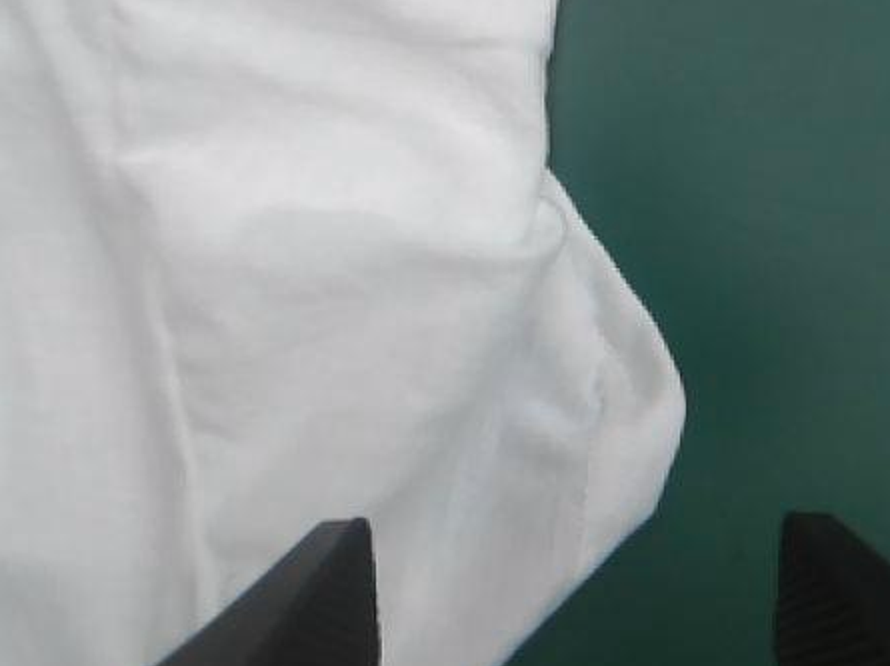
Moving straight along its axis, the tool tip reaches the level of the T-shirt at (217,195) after 8 cm.
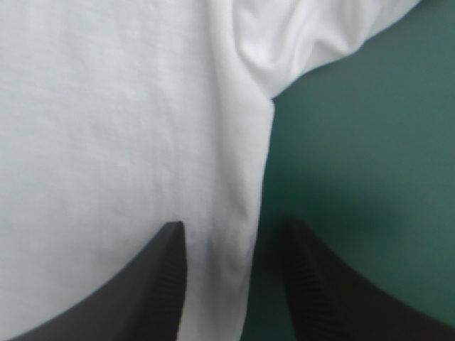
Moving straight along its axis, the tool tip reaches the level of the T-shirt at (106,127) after 1 cm.
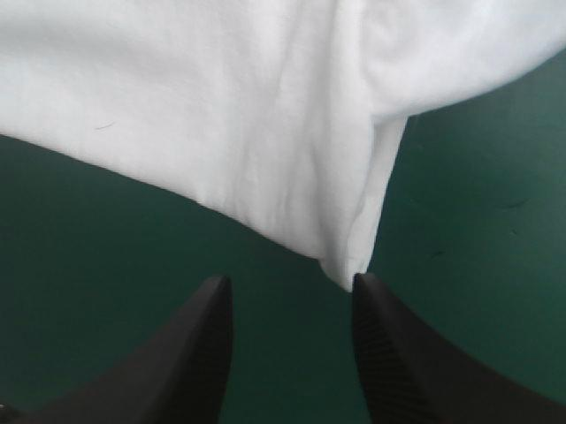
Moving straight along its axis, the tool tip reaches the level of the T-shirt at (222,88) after 6 cm.
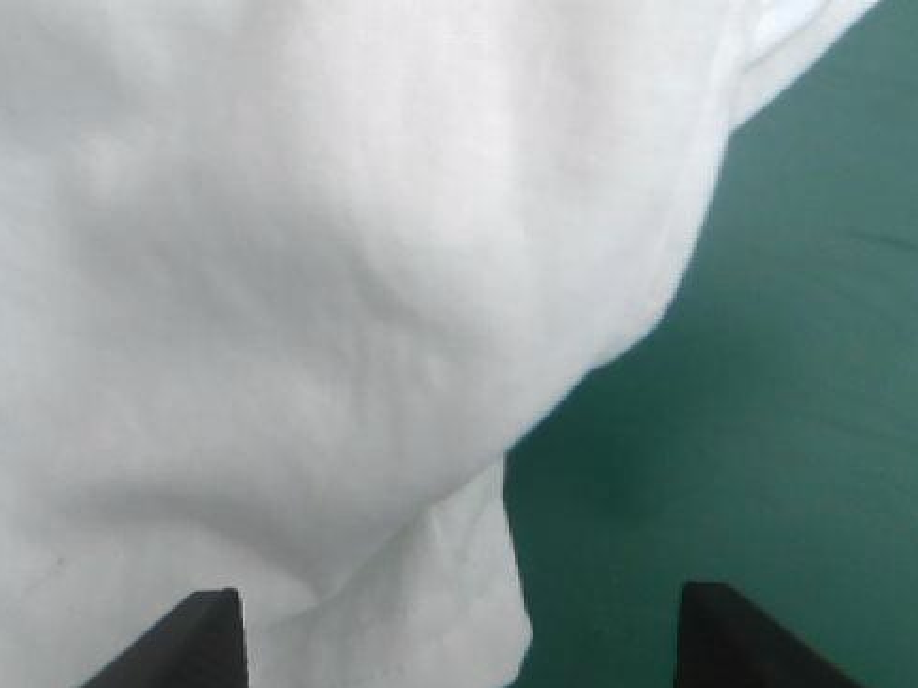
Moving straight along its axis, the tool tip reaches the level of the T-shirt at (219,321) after 2 cm.
